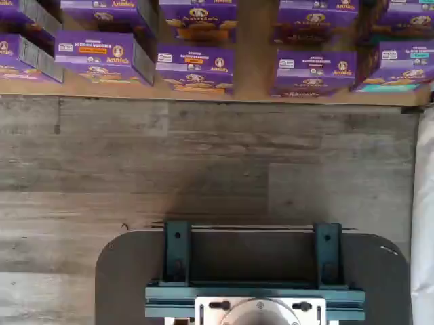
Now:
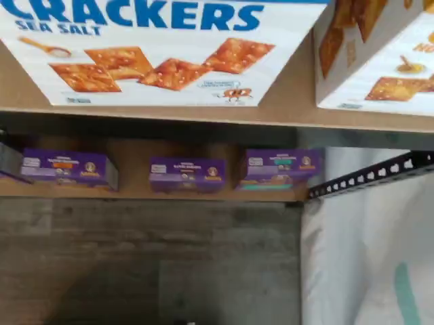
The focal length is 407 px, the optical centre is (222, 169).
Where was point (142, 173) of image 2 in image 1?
[257, 74]
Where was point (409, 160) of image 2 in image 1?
out of view
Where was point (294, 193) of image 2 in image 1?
[415, 96]
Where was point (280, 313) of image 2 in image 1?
[389, 218]
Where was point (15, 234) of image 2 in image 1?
[136, 135]
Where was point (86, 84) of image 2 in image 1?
out of view
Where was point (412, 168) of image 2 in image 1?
out of view
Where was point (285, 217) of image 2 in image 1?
[400, 123]
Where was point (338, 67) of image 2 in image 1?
out of view
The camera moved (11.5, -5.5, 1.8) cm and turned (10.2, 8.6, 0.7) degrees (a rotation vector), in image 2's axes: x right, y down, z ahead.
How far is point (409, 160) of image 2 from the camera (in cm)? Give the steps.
In image 1: out of view, so can't triangulate
Depth by eye ~ 55.6 cm
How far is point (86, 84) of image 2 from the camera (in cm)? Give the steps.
In image 1: out of view, so can't triangulate
Depth by eye ~ 24.2 cm
